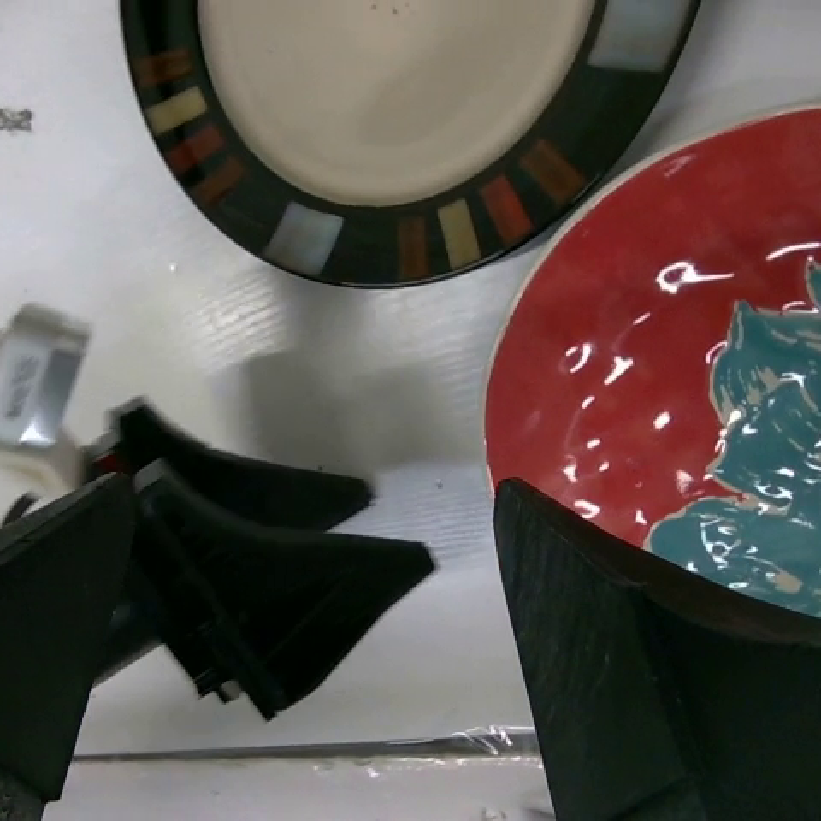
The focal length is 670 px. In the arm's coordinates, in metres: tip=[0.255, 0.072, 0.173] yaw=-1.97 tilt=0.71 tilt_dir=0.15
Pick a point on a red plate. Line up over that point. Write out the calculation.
Red plate: pixel (601, 409)
Where the gripper would land: (478, 356)
Error right in the image: about 0.052 m
Error up in the image: about -0.015 m
Image right, in the arm's axes = (cos(yaw), sin(yaw)) = (cos(-1.97), sin(-1.97)) = (-0.389, -0.921)
Image up, in the arm's axes = (-sin(yaw), cos(yaw)) = (0.921, -0.389)
Move = error right * image right + error up * image up = 0.052 * (-0.389, -0.921) + (-0.015) * (0.921, -0.389) = (-0.034, -0.042) m
Target = tip + move = (0.255, 0.072) + (-0.034, -0.042) = (0.221, 0.030) m
Distance to move = sqrt((-0.034)^2 + (-0.042)^2) = 0.054 m
Lined up before moving (within 0.02 m)? 0.054 >= 0.02, so no
